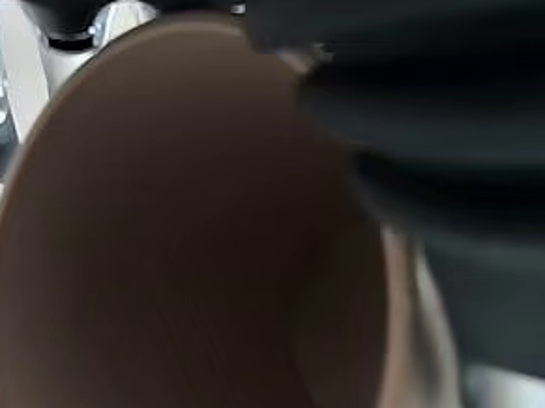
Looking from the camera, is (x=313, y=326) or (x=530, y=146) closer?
(x=530, y=146)

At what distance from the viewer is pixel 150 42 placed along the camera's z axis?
93 millimetres

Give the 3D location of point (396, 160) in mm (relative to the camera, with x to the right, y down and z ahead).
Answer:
(13, -4, 66)

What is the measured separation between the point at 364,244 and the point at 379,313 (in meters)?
0.016

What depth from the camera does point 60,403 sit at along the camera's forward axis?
4.33 inches

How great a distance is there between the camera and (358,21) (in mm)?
61

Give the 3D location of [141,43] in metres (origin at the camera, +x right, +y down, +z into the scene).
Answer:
(-0.021, -0.025, 0.094)

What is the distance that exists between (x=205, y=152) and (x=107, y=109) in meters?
0.022

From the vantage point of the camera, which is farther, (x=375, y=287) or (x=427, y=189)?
(x=375, y=287)

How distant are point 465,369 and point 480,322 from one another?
10mm

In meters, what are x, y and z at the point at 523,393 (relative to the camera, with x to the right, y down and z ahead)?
(0.032, 0.025, 0.078)

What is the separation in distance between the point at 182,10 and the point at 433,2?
46 mm

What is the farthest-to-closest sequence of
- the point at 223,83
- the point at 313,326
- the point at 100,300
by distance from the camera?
the point at 313,326 → the point at 100,300 → the point at 223,83

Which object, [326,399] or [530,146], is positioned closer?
[530,146]

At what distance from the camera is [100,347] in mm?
123

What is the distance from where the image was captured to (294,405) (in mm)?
139

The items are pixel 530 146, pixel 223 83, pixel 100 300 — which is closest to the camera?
pixel 530 146

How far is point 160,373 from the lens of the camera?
0.131 m

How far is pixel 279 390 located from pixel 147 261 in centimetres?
4.6

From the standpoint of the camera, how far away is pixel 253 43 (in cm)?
6.8

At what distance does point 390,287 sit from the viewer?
72mm

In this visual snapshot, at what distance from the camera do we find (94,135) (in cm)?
11.0

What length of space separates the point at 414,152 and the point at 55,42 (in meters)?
0.079
